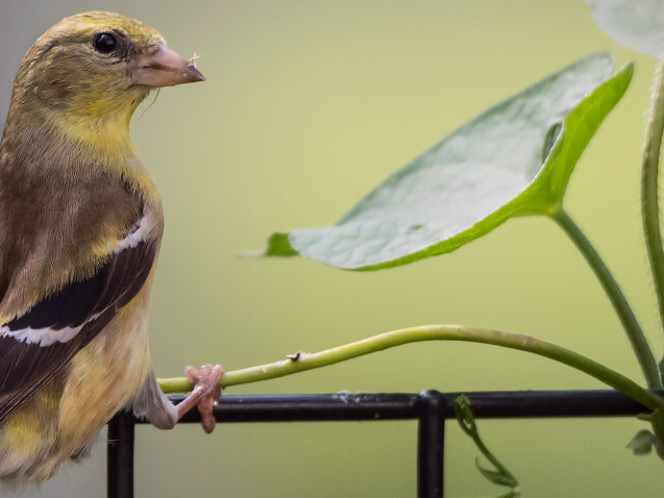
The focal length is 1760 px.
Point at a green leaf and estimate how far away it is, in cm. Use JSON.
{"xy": [473, 175], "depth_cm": 30.9}
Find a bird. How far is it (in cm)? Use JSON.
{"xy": [28, 302], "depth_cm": 30.2}
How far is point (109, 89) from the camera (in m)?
0.345
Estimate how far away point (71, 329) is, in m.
0.300
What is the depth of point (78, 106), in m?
0.345
